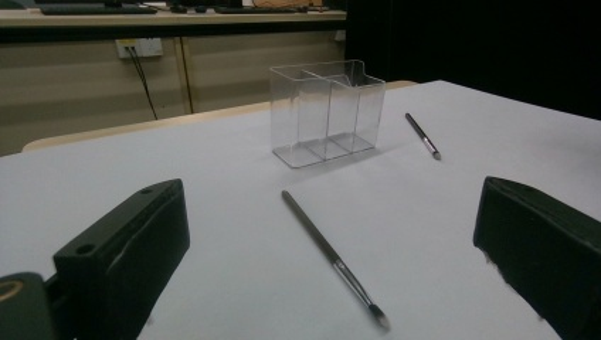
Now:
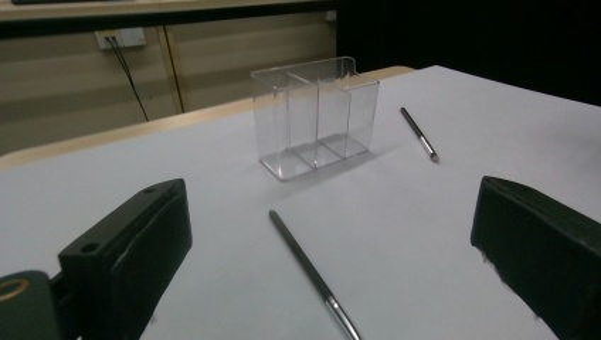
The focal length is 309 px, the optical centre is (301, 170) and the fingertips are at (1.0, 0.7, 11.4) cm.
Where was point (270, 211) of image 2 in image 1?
[282, 192]
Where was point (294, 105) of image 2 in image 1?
[307, 102]
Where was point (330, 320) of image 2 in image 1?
[337, 280]
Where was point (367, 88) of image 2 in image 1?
[375, 88]
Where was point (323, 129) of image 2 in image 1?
[333, 127]
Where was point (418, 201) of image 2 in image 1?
[421, 191]
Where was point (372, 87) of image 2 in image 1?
[379, 87]
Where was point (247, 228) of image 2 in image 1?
[260, 206]
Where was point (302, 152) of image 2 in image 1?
[313, 146]
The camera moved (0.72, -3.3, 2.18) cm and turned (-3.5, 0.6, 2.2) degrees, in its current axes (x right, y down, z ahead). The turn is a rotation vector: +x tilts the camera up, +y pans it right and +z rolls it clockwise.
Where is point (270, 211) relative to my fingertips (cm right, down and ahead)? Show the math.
Match in image 1: (282, 192)
Lens distortion: small
Corrected for the turn = (282, 192) rotated by (3.5, -0.6, -2.2) degrees = (279, 174)
Shift in y = 174 - 211 = -37 px
Pixels from centre = 174 - 170 = 4 px
Depth = (focal length * move down - pixels from centre * move ahead) / shift = (309 * (-3.3) - 4 * 2.18) / (-37) = (-1019.7 - 8.72) / (-37) = -1028.42 / (-37) = 27.8 cm
Right of the camera = (x - centre x) * depth / focal length = (270 - 301) * 27.8 / 309 = -2.8 cm
Down from the camera = (y - centre y) * depth / focal length = (211 - 170) * 27.8 / 309 = 3.7 cm
Offset = (right, down, depth) - fingertips = (-2.8, 3.7, 27.8) - (1.0, 0.7, 11.4) = (-3.8, 3.0, 16.4) cm
Between the fingers? no
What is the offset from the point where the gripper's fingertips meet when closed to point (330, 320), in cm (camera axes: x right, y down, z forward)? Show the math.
Match in image 1: (337, 280)
Lens distortion: small
Corrected for the turn = (337, 280) rotated by (3.5, -0.6, -2.2) degrees = (337, 258)
Shift in y = 258 - 320 = -62 px
Pixels from centre = 258 - 170 = 88 px
Depth = (focal length * move down - pixels from centre * move ahead) / shift = (309 * (-3.3) - 88 * 2.18) / (-62) = (-1019.7 - 191.84) / (-62) = -1211.54 / (-62) = 19.5 cm
Right of the camera = (x - centre x) * depth / focal length = (330 - 301) * 19.5 / 309 = 1.8 cm
Down from the camera = (y - centre y) * depth / focal length = (320 - 170) * 19.5 / 309 = 9.5 cm
Offset = (right, down, depth) - fingertips = (1.8, 9.5, 19.5) - (1.0, 0.7, 11.4) = (0.8, 8.8, 8.1) cm
Between the fingers? no
